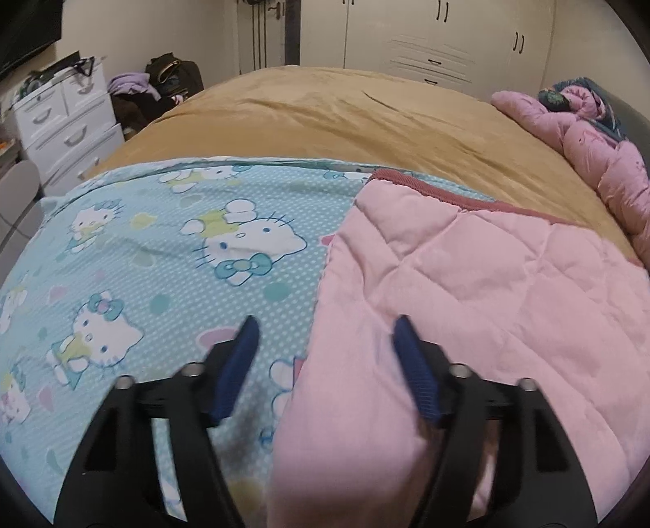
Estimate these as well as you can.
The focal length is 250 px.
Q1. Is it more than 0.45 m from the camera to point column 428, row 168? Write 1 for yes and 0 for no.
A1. 0

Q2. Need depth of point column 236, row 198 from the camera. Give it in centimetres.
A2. 27.1 cm

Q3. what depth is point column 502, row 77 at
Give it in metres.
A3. 1.418 m

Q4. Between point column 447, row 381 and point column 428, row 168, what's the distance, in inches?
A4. 13.6 in

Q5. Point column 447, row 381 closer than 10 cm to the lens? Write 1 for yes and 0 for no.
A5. 1

